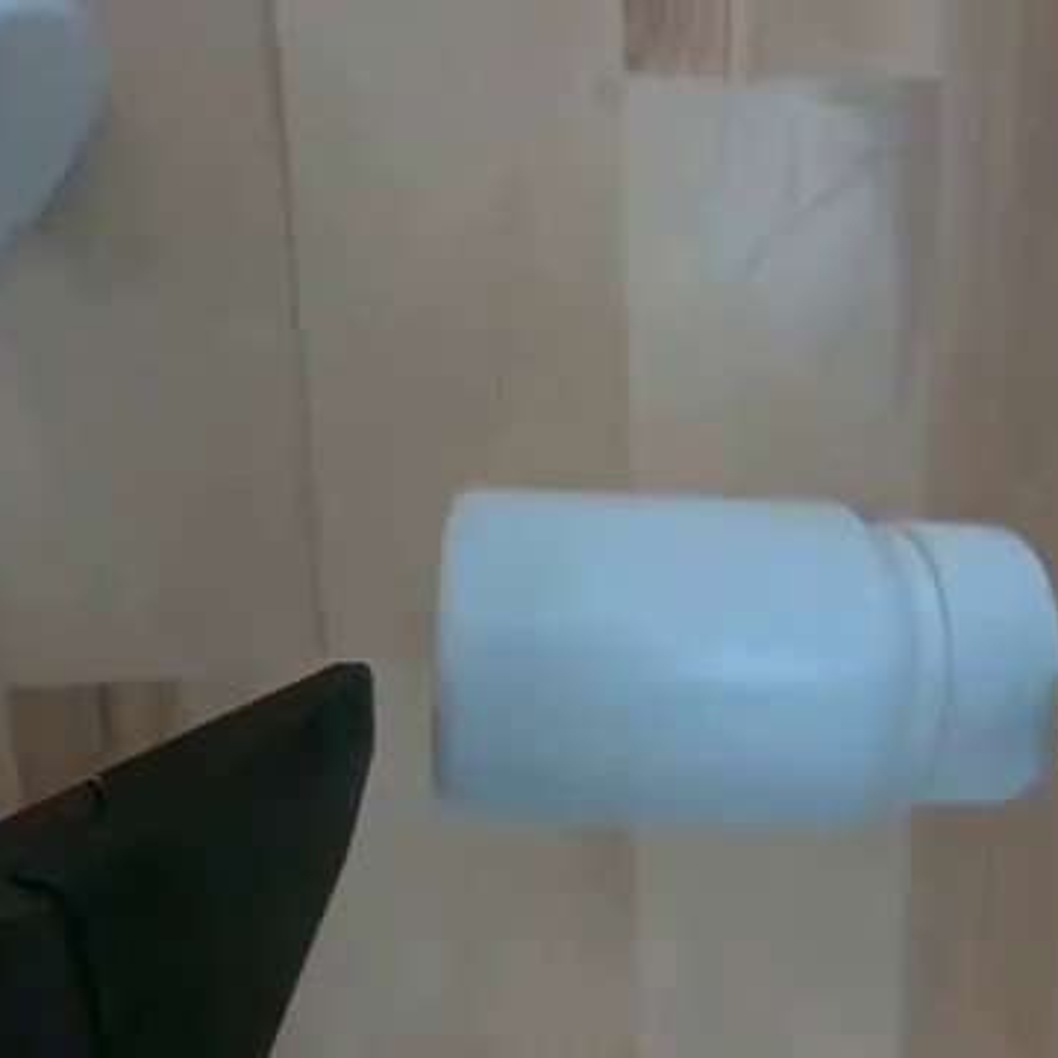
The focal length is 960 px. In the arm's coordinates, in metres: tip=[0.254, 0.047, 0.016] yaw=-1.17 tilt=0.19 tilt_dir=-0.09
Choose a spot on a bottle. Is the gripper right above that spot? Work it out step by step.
Bottle: pixel (724, 659)
Spot straight below the gripper: (726, 696)
Error right in the image ≈ -0.001 m
Error up in the image ≈ 0.007 m
Image right, in the arm's axes = (cos(yaw), sin(yaw)) = (cos(-1.17), sin(-1.17)) = (0.390, -0.921)
Image up, in the arm's axes = (-sin(yaw), cos(yaw)) = (0.921, 0.390)
Move = error right · image right + error up · image up = -0.001 · (0.390, -0.921) + 0.007 · (0.921, 0.390) = (0.006, 0.004) m
New position = tip + move = (0.254, 0.047) + (0.006, 0.004) = (0.260, 0.051) m
Length of the move = √(0.006² + 0.004²) = 0.007 m
Lined up (within 0.02 m)? 0.007 < 0.02, so yes
